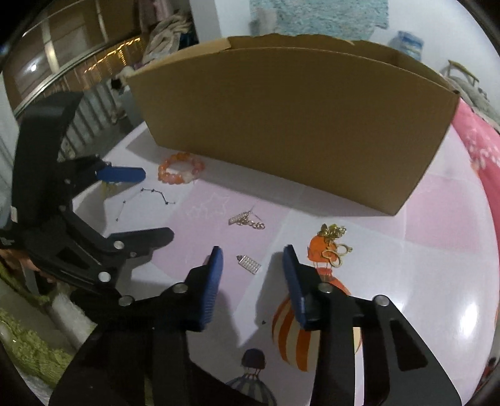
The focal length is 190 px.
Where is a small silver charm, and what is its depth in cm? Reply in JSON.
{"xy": [248, 264], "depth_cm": 12.8}
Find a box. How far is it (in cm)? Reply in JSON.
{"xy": [297, 131], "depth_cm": 12.1}
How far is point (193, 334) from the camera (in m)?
0.102
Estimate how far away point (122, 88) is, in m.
1.069
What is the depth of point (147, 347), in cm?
4.7
